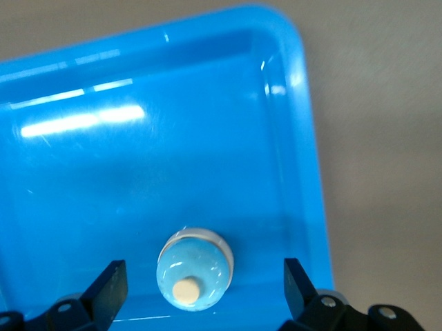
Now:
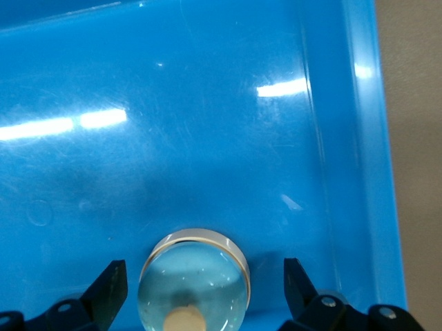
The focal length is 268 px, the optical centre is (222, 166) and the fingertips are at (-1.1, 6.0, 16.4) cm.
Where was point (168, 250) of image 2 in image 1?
[176, 243]
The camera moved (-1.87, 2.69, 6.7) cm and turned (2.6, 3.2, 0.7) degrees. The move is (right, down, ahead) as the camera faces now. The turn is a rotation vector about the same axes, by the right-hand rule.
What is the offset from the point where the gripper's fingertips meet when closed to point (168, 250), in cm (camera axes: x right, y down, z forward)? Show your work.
Match in image 1: (176, 243)
Lens distortion: small
Without the rotation = (176, 243) rotated by (-2.6, -3.2, -0.7) degrees = (161, 258)
Shift in y = 258 − 250 = 8 px, too small to triangulate
Estimated depth ≈ 14.6 cm
Right of the camera = (x − centre x) × depth ÷ focal length = (168 − 222) × 14.6 ÷ 268 = -2.9 cm
Down from the camera = (y − centre y) × depth ÷ focal length = (250 − 166) × 14.6 ÷ 268 = 4.6 cm
From the fingertips = (right, down, depth) − fingertips = (-2.9, 4.6, 14.6) − (-1.1, 6.0, 16.4) = (-1.8, -1.4, -1.8) cm
Would closing now pinch that exact spot? maybe
